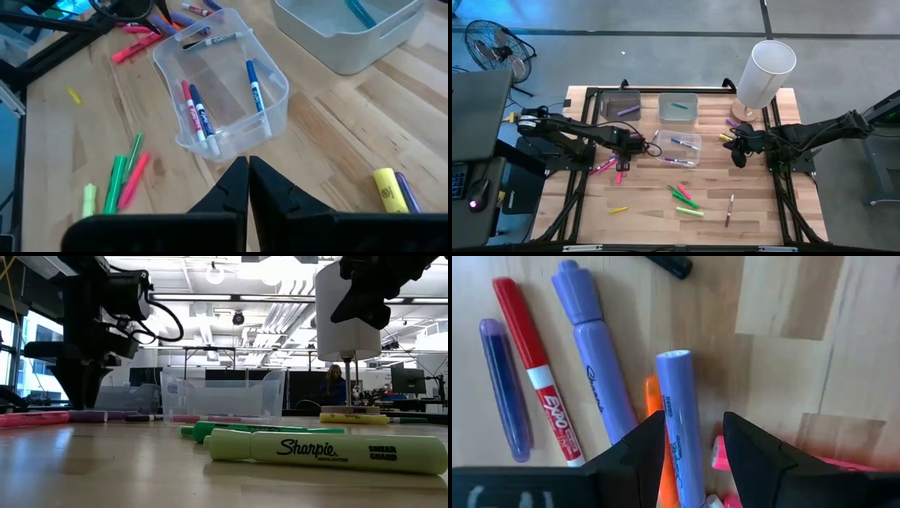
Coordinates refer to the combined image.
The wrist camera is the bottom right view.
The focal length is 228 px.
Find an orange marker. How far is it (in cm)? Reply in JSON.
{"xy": [653, 396], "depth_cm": 12.4}
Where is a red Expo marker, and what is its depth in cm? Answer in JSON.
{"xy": [536, 379], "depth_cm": 12.6}
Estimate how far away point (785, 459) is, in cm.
6.4
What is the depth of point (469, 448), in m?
0.157
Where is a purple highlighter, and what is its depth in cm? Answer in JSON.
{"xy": [683, 423], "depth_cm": 11.5}
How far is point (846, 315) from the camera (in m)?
0.109
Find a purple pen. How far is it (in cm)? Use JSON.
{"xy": [502, 389], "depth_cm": 13.0}
